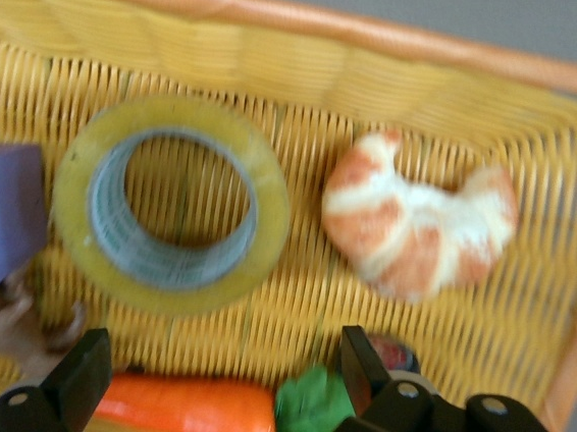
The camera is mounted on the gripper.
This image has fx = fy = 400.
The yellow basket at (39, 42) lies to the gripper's left.
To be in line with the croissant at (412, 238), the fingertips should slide 8.9 cm right.
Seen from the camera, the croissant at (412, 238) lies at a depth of 19.1 cm.
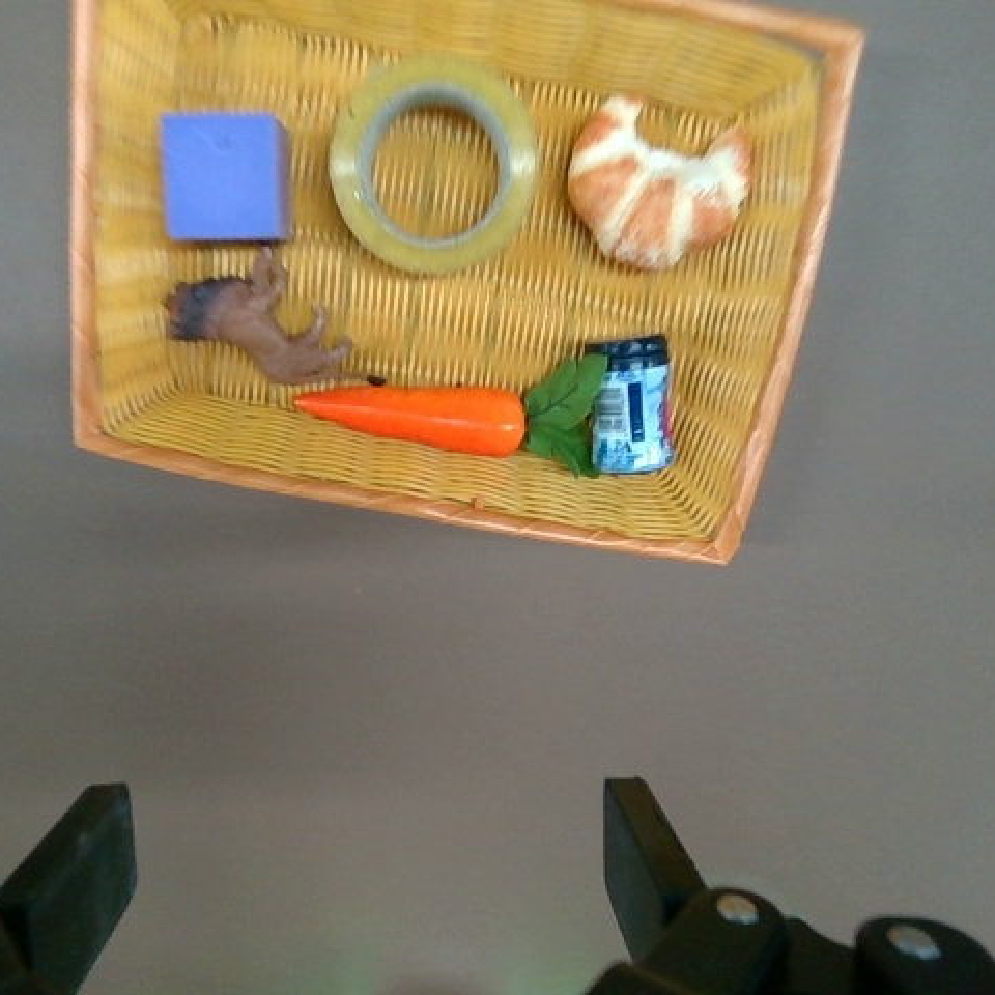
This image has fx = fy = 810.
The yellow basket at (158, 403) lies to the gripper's left.
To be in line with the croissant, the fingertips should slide 13.7 cm right.
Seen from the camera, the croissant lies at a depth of 43.0 cm.
